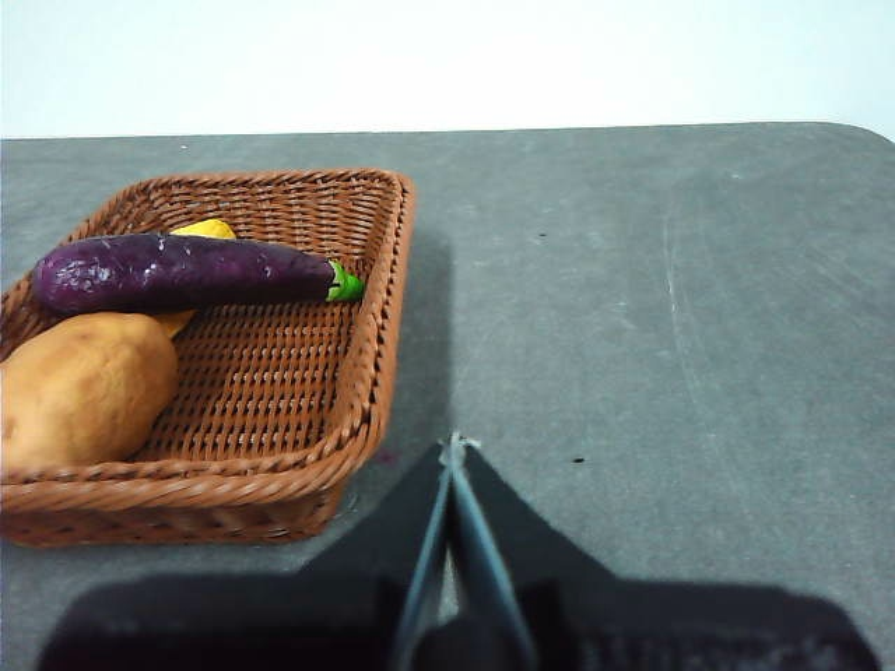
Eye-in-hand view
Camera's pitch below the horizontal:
35°
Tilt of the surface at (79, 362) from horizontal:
19°
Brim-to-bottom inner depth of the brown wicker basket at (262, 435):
5.2 cm
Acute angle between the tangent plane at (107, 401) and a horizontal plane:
64°
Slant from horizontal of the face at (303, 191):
71°
